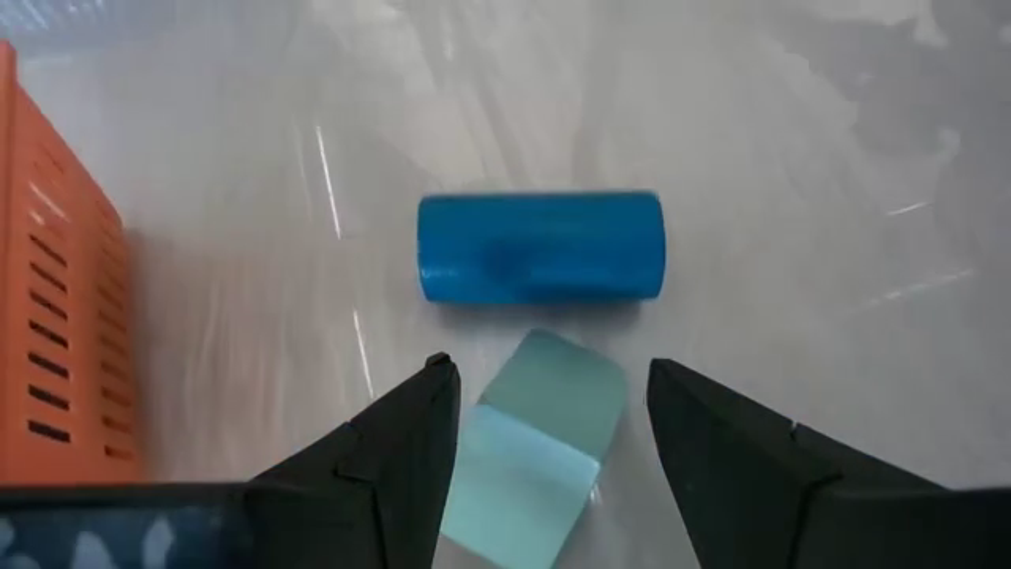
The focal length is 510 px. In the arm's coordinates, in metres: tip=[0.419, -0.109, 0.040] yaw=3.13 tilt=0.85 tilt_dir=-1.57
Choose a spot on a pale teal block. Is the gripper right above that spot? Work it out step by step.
Pale teal block: pixel (529, 435)
Spot straight below the gripper: (554, 395)
Error right in the image ≈ -0.006 m
Error up in the image ≈ -0.009 m
Image right, in the arm's axes = (cos(yaw), sin(yaw)) = (cos(3.13), sin(3.13)) = (-1.000, 0.012)
Image up, in the arm's axes = (-sin(yaw), cos(yaw)) = (-0.012, -1.000)
Move = error right × image right + error up × image up = -0.006 × (-1.000, 0.012) + (-0.009) × (-0.012, -1.000) = (0.006, 0.009) m
Target = tip + move = (0.419, -0.109) + (0.006, 0.009) = (0.425, -0.100) m
Distance to move = √(0.006² + 0.009²) = 0.011 m
Lined up (within 0.02 m)? 0.011 < 0.02, so yes
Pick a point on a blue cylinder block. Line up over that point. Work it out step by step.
Blue cylinder block: pixel (539, 250)
Spot straight below the gripper: (554, 395)
Error right in the image ≈ -0.003 m
Error up in the image ≈ 0.036 m
Image right, in the arm's axes = (cos(yaw), sin(yaw)) = (cos(3.13), sin(3.13)) = (-1.000, 0.012)
Image up, in the arm's axes = (-sin(yaw), cos(yaw)) = (-0.012, -1.000)
Move = error right × image right + error up × image up = -0.003 × (-1.000, 0.012) + 0.036 × (-0.012, -1.000) = (0.003, -0.036) m
Target = tip + move = (0.419, -0.109) + (0.003, -0.036) = (0.422, -0.145) m
Distance to move = √(0.003² + (-0.036)²) = 0.036 m
Already lined up (within 0.02 m)? 0.036 ≥ 0.02, so no
